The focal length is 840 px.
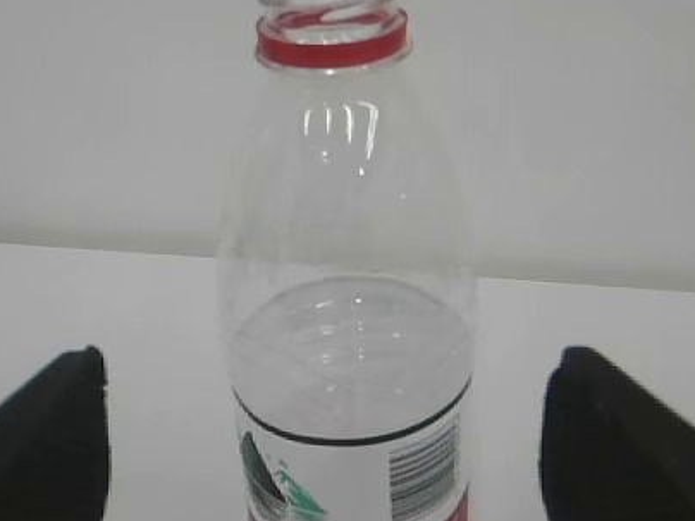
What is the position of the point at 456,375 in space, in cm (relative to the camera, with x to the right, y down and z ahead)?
(2.6, 2.7, 20.2)

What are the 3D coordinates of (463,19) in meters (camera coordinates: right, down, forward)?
(0.055, -0.115, 0.397)

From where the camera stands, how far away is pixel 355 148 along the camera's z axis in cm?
17.1

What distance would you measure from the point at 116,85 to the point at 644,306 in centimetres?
29.8

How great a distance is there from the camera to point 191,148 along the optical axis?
18.25 inches

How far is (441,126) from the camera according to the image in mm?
430

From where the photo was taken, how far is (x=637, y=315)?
1.396 ft

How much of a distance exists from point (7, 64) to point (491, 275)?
29.0 centimetres

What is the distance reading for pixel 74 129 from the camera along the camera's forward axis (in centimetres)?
46.9

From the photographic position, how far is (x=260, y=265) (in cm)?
19.5

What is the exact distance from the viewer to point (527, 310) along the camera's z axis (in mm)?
433

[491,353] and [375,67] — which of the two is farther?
[491,353]

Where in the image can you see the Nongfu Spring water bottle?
(341, 391)

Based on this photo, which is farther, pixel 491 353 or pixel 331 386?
pixel 491 353

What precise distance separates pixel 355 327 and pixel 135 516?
0.179 m

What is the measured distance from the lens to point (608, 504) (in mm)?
97

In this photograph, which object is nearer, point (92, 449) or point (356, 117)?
point (92, 449)

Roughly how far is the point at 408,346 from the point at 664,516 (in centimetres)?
11.2
